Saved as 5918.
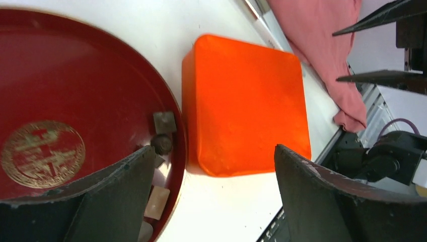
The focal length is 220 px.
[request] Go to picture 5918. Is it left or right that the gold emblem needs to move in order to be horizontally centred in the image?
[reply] right
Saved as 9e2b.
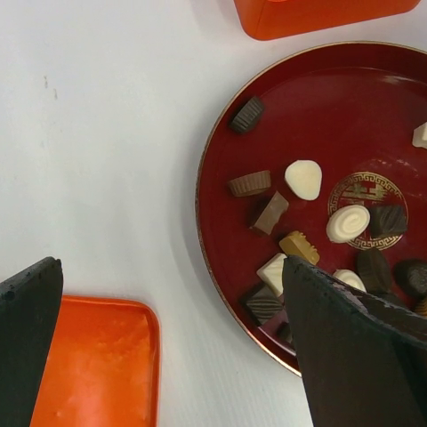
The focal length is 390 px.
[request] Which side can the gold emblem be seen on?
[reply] right
